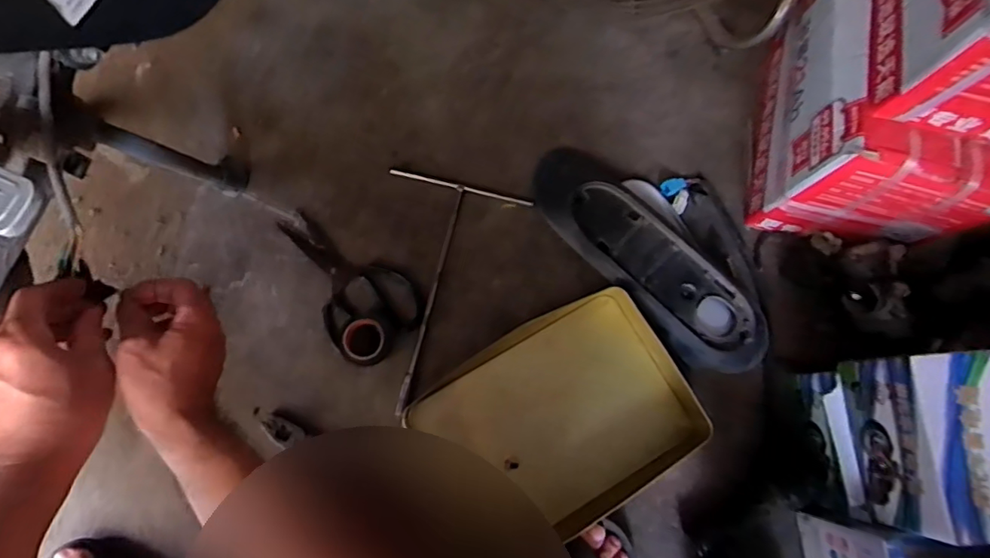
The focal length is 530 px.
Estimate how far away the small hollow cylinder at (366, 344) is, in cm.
64.2
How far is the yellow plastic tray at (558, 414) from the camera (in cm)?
61.6
